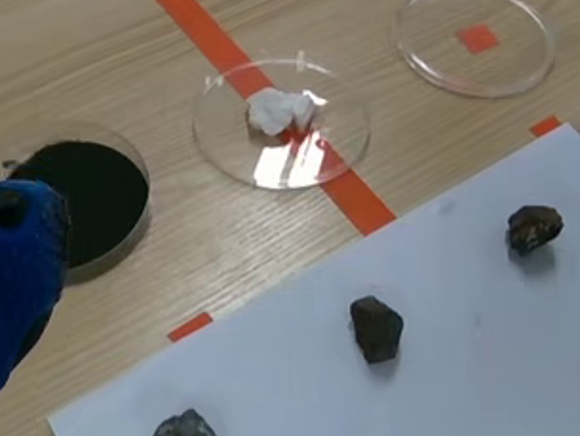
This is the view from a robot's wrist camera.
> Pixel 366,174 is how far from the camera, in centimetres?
37.1
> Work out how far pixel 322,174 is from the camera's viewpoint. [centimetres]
37.0
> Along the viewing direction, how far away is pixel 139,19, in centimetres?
42.9
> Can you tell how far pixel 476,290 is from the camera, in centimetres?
33.5
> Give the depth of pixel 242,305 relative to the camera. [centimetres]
32.5
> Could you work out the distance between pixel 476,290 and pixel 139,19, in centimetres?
24.3
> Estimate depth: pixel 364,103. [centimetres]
39.9
